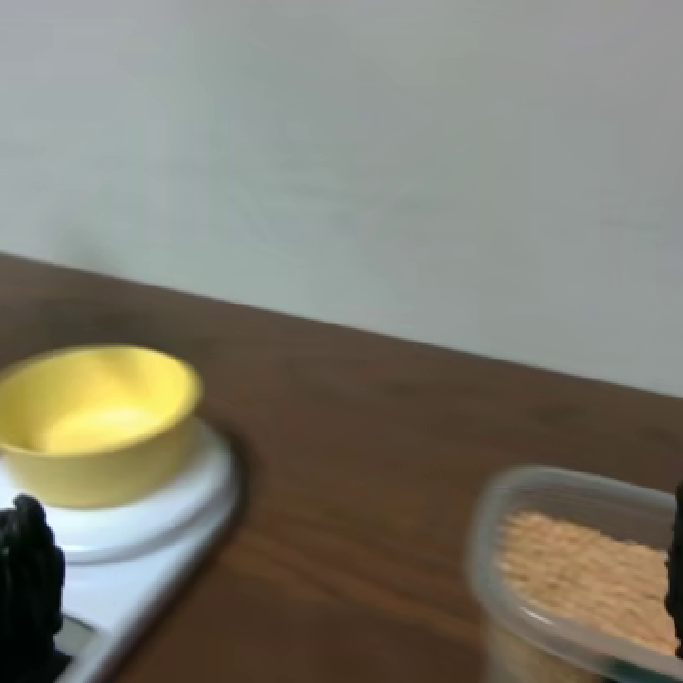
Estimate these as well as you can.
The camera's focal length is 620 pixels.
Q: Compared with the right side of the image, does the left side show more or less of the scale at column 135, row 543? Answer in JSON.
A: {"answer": "more"}
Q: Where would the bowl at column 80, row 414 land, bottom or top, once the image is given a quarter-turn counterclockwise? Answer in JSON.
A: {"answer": "bottom"}
